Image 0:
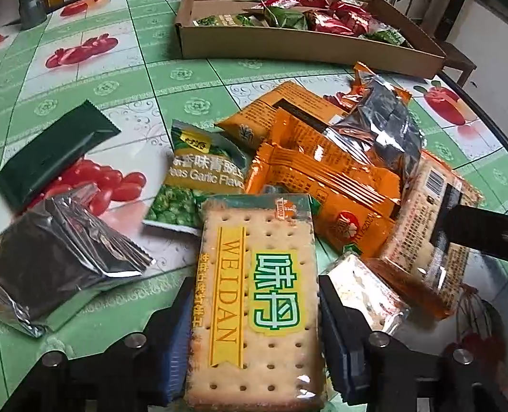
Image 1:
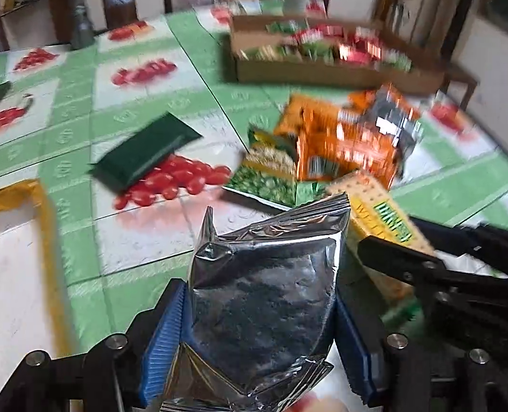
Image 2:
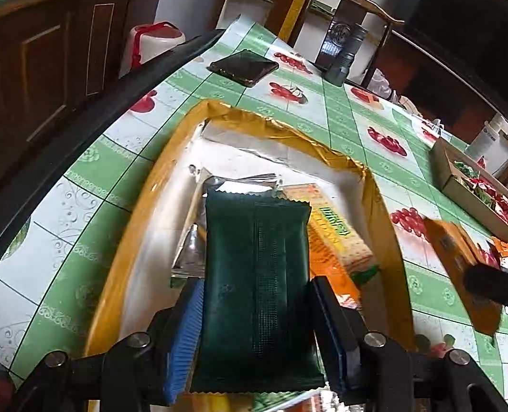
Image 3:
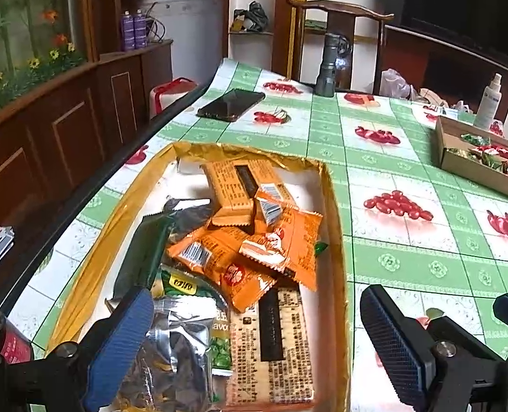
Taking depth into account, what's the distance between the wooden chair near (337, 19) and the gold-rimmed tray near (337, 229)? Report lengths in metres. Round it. 1.12 meters.
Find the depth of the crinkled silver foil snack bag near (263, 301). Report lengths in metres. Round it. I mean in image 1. 0.10 meters.
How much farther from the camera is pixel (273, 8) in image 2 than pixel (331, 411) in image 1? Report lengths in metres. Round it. 1.12 meters.
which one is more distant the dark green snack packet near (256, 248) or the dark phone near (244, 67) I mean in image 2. The dark phone.
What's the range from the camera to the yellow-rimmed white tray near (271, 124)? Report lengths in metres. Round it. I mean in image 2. 0.28 meters.
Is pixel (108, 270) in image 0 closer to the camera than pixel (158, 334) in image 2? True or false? False.
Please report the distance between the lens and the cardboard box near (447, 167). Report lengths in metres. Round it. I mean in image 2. 0.43 meters.
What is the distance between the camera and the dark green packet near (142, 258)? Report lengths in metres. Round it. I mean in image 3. 0.23 meters.
